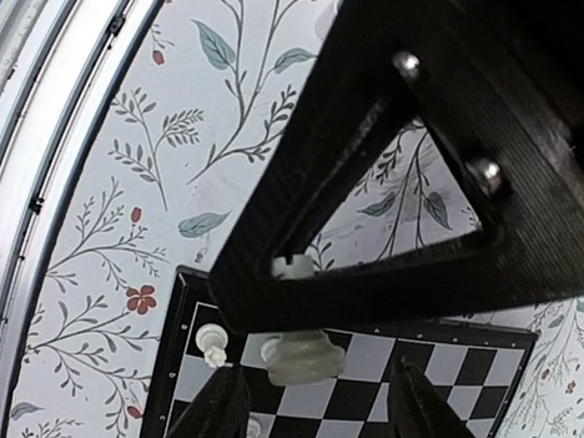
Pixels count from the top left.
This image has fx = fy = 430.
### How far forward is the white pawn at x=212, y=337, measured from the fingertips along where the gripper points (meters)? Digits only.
0.089

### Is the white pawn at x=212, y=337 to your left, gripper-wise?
Yes

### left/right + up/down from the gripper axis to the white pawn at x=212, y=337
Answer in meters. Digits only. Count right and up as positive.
(-0.053, -0.084)

